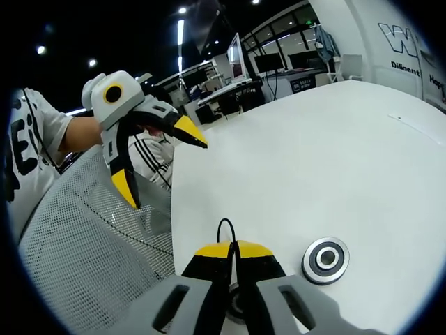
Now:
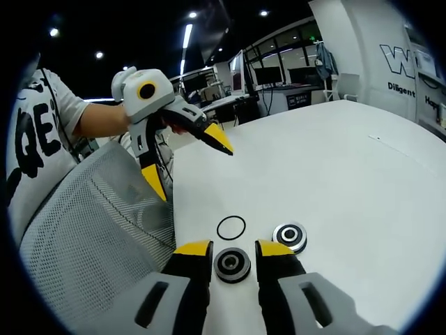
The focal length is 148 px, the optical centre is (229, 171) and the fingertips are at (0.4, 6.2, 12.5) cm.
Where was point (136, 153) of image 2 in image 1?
[107, 160]
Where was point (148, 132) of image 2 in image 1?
[118, 136]
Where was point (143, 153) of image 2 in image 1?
[113, 159]
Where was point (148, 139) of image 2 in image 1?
[119, 144]
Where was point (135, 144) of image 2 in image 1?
[107, 150]
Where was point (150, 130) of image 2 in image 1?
[120, 135]
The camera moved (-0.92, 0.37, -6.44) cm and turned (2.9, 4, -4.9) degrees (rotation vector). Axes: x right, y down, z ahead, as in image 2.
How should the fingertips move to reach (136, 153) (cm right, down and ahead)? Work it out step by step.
Match in image 1: (107, 160)
Lens distortion: too large to triangulate
Depth ~ 16.8 cm
Right of the camera ~ -12.4 cm
Down from the camera ~ -2.4 cm
From the fingertips = (right, down, depth) - fingertips = (-12.4, -2.4, 16.8) - (0.4, 6.2, 12.5) = (-12.8, -8.6, 4.3) cm
Is that point where the fingertips would close? no
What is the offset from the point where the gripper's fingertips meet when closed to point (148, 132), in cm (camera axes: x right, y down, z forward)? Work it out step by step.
Match in image 1: (118, 136)
Lens distortion: too large to triangulate
Depth ~ 18.5 cm
Right of the camera ~ -11.7 cm
Down from the camera ~ -5.7 cm
From the fingertips = (right, down, depth) - fingertips = (-11.7, -5.7, 18.5) - (0.4, 6.2, 12.5) = (-12.1, -11.9, 6.0) cm
Is that point where the fingertips would close? no
